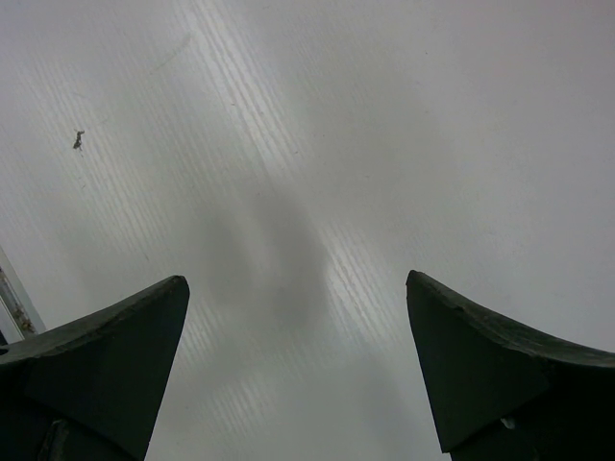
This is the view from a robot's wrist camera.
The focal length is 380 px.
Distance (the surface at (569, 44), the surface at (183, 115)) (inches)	10.8
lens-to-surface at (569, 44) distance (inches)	10.6
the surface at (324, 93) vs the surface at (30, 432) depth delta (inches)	7.2
